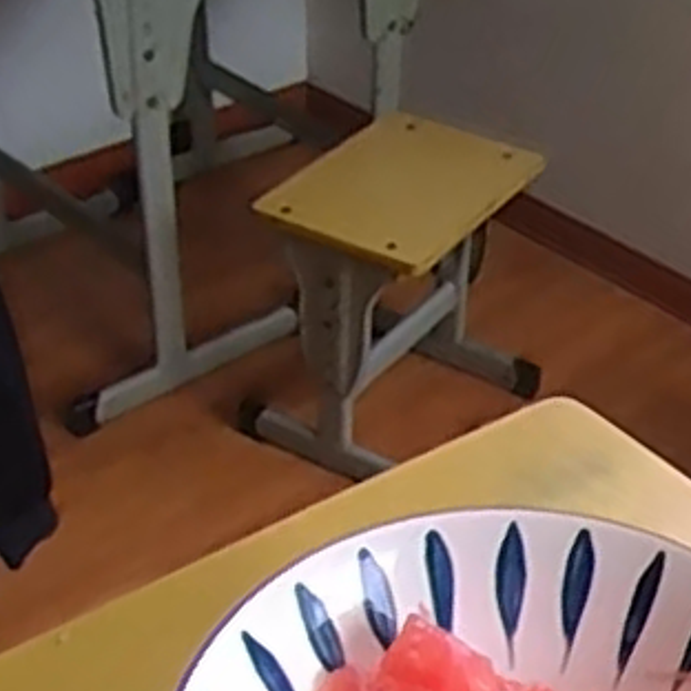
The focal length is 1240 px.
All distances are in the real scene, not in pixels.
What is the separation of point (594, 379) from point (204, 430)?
1.985ft

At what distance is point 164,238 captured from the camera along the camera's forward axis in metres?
1.613

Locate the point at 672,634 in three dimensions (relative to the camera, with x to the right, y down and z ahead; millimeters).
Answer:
(108, 96, 398)

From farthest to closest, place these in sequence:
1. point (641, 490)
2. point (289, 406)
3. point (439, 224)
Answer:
point (289, 406)
point (439, 224)
point (641, 490)

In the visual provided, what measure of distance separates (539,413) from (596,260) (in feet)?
4.248

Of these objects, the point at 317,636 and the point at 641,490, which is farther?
the point at 641,490

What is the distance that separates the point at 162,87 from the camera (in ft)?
4.915

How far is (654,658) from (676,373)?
4.894 ft

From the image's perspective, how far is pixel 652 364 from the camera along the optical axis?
1.843 meters

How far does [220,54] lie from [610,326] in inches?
30.80

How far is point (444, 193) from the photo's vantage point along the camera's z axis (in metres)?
1.485

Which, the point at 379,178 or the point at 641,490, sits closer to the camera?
the point at 641,490

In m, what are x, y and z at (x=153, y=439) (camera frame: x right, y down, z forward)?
(-0.243, 0.122, 1.626)

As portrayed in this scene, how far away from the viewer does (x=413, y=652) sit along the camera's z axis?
14.90 inches

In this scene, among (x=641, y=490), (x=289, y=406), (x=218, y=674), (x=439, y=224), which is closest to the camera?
(x=218, y=674)

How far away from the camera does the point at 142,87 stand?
146.6cm

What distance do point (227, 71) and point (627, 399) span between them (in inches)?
34.39

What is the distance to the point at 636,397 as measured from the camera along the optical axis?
1850mm

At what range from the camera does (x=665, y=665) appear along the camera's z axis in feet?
1.302

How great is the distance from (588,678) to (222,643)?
126mm

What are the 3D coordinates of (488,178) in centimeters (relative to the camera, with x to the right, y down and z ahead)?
(17.7, -20.6, 153.5)

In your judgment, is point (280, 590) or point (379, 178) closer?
point (280, 590)

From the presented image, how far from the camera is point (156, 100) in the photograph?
1478 millimetres
